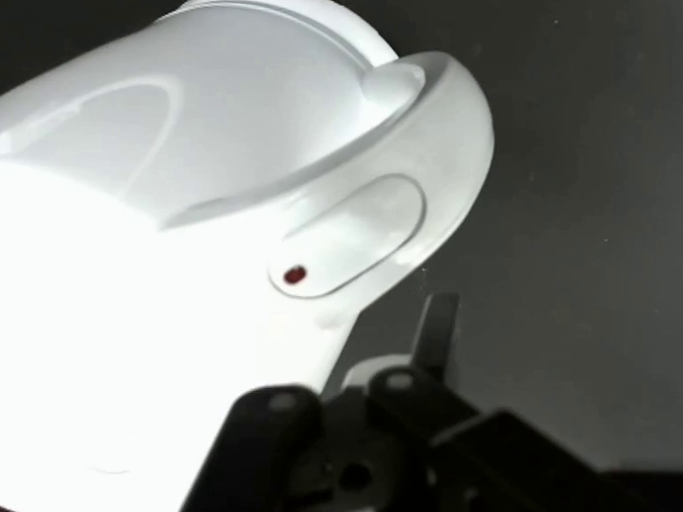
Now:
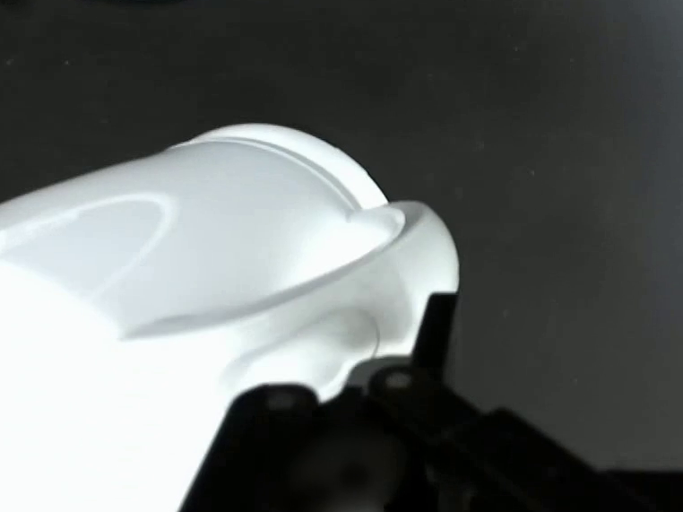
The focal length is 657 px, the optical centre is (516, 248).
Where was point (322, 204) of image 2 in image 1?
[333, 68]
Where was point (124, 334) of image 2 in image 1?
[161, 224]
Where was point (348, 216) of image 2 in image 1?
[361, 78]
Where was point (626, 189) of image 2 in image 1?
[658, 25]
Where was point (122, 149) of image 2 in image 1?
[109, 24]
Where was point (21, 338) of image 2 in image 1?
[56, 240]
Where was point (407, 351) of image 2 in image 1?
[450, 220]
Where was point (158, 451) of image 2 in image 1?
[217, 340]
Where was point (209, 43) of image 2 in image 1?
out of view
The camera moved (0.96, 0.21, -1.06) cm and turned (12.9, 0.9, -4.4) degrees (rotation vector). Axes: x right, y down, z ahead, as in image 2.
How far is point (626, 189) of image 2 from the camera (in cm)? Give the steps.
Match in image 1: (658, 25)
Lens distortion: small
Corrected for the turn = (658, 25) rotated by (-12.9, -0.9, 4.4) degrees = (651, 191)
Parallax in x = 651 - 626 = 25 px
Pixels from centre = 651 - 516 = 135 px
Depth = (focal length * move right - pixels from centre * move ahead) / parallax = (657 * 0.96 - 135 * (-1.06)) / 25 = (630.72 - (-143.1)) / 25 = 773.82 / 25 = 31.0 cm
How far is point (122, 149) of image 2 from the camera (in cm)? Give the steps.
Match in image 1: (109, 24)
Lens distortion: small
Corrected for the turn = (109, 24) rotated by (-12.9, -0.9, 4.4) degrees = (129, 149)
Parallax in x = 129 - 122 = 7 px, too small to triangulate
Depth by eye: about 32.4 cm
